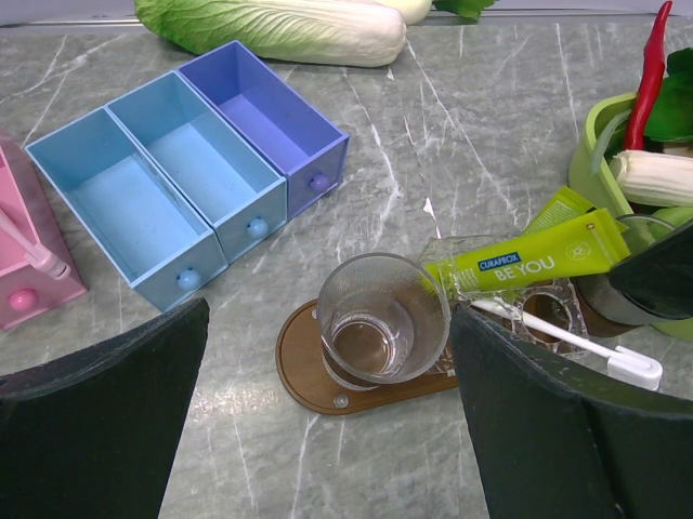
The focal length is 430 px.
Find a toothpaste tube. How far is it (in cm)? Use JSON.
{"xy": [583, 245], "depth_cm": 26.0}
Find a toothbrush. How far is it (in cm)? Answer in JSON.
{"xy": [39, 256], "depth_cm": 30.4}
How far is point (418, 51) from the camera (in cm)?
55.8
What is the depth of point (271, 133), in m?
0.47
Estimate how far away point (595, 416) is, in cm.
6.2
